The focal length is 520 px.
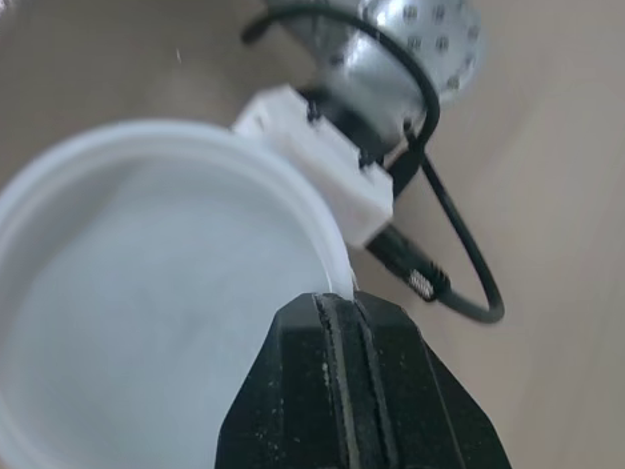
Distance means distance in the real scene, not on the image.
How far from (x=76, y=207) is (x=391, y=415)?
0.248ft

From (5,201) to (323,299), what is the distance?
6.2 centimetres

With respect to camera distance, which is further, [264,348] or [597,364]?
[597,364]

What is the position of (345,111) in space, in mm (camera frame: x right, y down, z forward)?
(13, -49, 209)

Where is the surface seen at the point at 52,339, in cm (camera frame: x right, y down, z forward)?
(-5.5, 2.2, 10.6)

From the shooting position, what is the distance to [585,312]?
1.073ft

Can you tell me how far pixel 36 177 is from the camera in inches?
3.72

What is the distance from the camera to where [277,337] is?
0.071 meters

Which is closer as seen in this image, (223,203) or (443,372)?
(443,372)

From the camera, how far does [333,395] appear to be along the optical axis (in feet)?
0.206

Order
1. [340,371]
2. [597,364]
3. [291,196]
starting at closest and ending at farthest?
[340,371]
[291,196]
[597,364]

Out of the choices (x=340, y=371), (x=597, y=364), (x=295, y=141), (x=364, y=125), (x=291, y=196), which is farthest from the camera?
(x=597, y=364)

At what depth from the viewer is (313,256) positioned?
0.353 feet

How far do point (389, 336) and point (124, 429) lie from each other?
65 mm

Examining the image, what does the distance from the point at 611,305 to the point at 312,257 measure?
0.983 feet

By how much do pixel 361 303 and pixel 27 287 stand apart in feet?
0.231

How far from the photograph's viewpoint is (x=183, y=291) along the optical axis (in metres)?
0.113

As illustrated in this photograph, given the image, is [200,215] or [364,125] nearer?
[200,215]

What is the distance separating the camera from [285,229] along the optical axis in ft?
0.361

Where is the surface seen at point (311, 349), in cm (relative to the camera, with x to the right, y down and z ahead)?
(0.0, 1.5, 6.9)

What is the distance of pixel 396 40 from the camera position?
0.200 meters

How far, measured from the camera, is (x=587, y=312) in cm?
32.8

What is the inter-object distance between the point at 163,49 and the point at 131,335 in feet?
0.671
